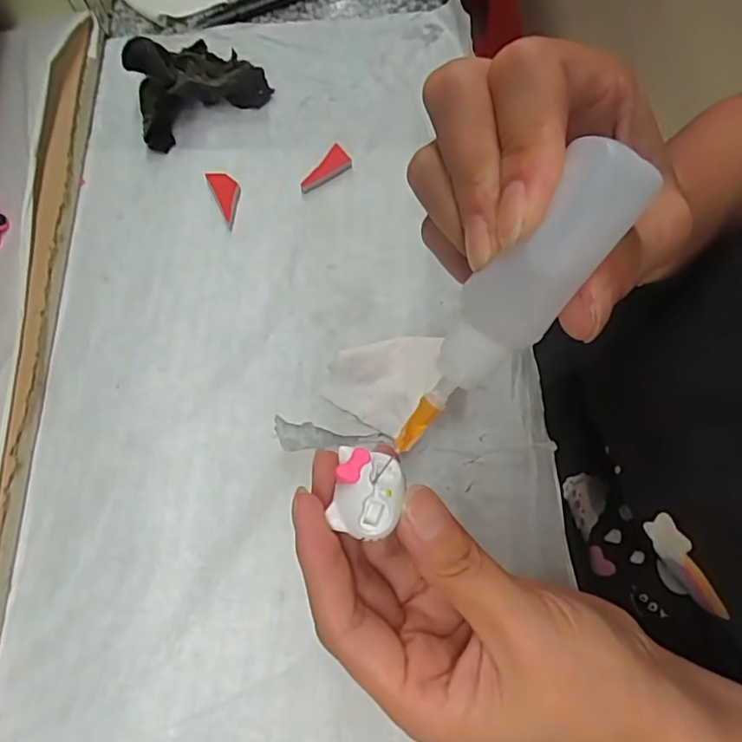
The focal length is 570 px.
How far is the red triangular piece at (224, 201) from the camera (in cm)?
32.8
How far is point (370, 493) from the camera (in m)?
0.162
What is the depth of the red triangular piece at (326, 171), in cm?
32.9
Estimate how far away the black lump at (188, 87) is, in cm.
34.5
